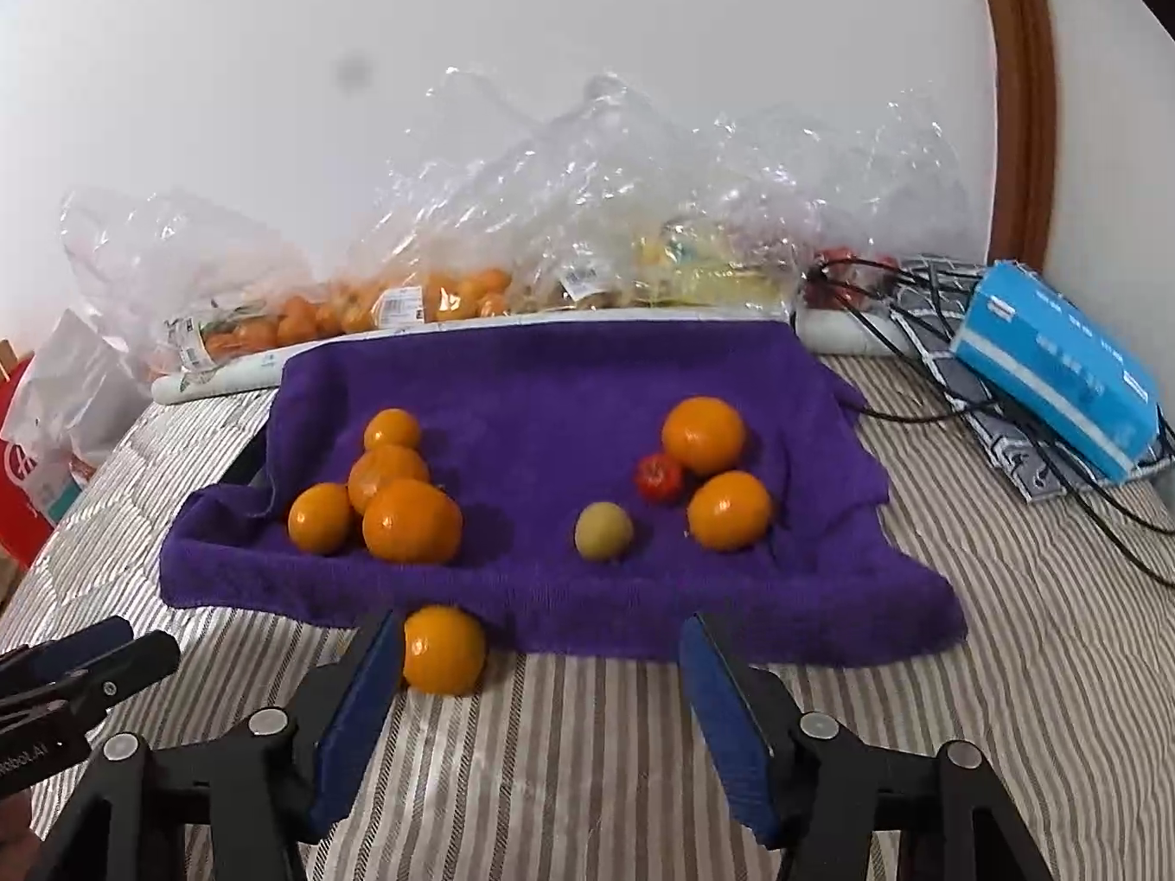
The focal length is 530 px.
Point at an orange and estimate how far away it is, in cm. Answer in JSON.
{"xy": [730, 512], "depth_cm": 20.9}
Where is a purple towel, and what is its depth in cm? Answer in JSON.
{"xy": [538, 422], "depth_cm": 31.4}
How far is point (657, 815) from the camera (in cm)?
15.0
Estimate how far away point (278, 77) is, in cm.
36.3
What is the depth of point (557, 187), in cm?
39.2
